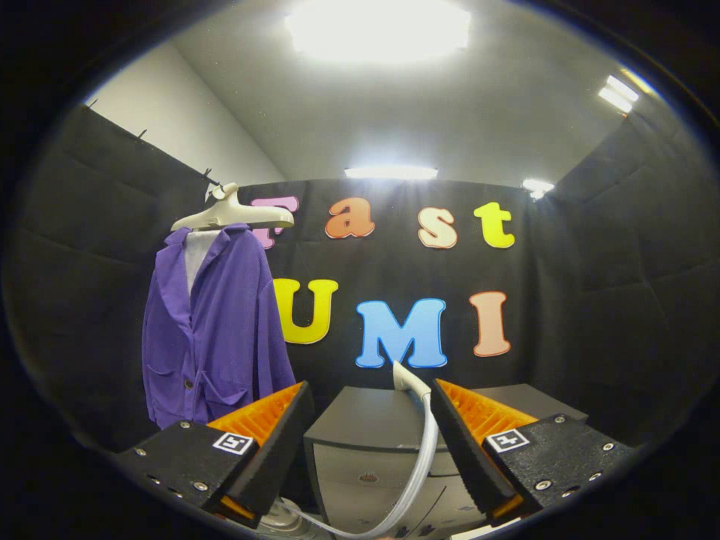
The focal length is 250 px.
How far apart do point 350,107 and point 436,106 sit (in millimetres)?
846

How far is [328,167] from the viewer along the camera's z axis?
3.142 meters

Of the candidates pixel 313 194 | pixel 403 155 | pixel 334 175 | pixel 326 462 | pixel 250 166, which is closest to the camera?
pixel 326 462

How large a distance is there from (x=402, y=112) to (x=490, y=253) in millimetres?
2020

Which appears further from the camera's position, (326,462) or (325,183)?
(325,183)

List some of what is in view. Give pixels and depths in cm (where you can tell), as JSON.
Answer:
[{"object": "purple jacket", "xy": [213, 330], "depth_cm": 39.6}, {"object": "cream hanger", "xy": [232, 214]}, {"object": "dark grey cabinet", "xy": [363, 420], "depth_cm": 38.8}]

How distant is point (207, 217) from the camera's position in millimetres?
528

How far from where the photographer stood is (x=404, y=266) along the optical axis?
39.83 inches

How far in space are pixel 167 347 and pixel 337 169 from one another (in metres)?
3.338

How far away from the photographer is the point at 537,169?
2.401 meters

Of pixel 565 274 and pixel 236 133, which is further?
pixel 236 133

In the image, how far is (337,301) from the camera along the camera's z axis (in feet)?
3.269

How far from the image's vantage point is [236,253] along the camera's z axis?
453 millimetres

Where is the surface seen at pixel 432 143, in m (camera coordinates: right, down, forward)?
(0.818, -1.702, 2.429)

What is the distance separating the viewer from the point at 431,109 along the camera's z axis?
1849 mm

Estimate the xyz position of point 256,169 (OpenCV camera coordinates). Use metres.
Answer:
(-1.246, -1.375, 2.530)

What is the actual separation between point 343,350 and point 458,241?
2.349 feet

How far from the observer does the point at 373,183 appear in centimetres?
121.2
